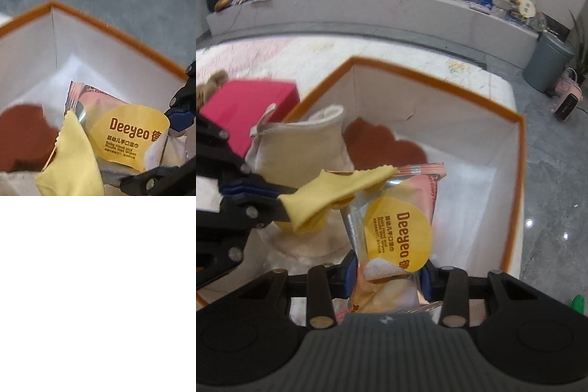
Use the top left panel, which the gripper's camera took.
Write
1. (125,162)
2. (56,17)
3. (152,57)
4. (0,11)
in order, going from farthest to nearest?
(0,11) → (56,17) → (152,57) → (125,162)

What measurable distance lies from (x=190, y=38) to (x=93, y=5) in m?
0.516

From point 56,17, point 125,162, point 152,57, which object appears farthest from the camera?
point 56,17

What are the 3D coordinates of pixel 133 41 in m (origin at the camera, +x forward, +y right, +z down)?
(0.261, 0.036, -0.057)

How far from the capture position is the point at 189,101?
0.617 ft

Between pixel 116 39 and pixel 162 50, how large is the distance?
2.911 feet

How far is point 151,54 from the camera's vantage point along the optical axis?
251mm

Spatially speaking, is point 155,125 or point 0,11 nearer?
point 155,125

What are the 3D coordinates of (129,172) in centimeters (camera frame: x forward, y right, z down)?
(18.7, 2.3, 5.3)

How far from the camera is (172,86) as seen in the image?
0.826 feet

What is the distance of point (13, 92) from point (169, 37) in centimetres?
100.0

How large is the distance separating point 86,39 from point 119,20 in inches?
39.03

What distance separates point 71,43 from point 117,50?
0.243ft

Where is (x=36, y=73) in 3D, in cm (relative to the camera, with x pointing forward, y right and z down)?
(33.9, -7.9, -3.4)

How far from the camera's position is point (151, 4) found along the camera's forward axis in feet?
4.534

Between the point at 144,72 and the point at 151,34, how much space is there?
0.975 metres

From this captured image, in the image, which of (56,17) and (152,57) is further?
(56,17)

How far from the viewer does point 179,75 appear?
0.239 m

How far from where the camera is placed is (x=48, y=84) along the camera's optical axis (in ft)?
1.162

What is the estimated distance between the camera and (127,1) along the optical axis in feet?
4.562

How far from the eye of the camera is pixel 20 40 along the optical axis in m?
0.294

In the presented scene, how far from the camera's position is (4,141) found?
272mm
